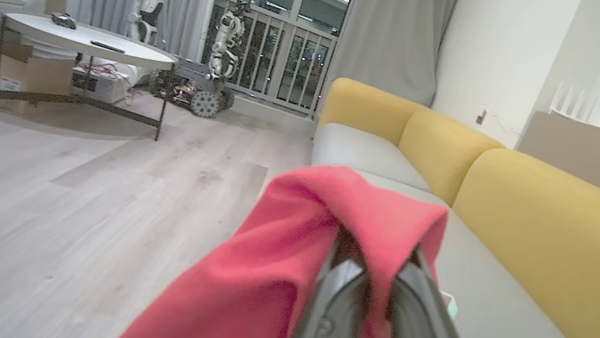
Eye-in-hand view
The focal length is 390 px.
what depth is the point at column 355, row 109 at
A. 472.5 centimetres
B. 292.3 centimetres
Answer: B.
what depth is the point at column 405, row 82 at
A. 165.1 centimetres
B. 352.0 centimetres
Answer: B.
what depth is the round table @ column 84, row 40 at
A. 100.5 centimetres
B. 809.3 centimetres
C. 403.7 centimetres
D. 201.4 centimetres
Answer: D.
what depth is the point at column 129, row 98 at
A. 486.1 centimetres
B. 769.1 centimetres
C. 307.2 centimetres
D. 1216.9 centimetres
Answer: C.
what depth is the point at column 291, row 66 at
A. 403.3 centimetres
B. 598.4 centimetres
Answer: A.
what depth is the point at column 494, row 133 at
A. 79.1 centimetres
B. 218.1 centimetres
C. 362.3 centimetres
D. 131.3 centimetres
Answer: B.
